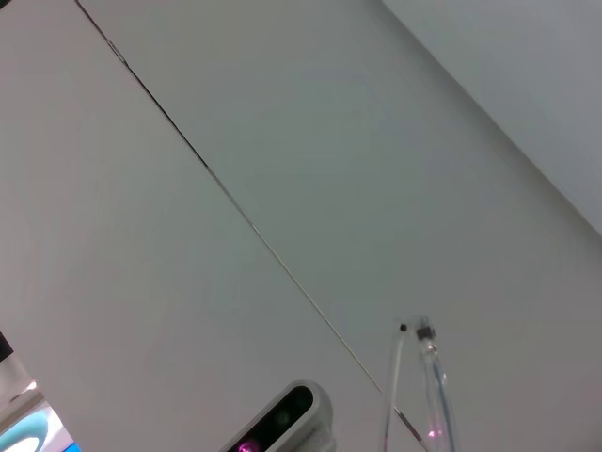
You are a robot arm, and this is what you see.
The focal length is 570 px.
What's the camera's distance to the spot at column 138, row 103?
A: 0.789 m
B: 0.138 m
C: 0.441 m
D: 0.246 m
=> A
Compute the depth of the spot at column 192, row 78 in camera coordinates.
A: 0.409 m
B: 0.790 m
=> B
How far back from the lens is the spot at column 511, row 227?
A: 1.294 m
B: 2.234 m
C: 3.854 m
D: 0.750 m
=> D
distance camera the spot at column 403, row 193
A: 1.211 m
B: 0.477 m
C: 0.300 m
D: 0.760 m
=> D
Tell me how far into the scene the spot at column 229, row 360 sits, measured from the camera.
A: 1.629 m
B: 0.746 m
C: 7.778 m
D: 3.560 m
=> B
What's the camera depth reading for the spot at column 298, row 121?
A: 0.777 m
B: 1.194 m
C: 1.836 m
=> A
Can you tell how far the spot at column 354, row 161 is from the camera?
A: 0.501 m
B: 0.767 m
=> B
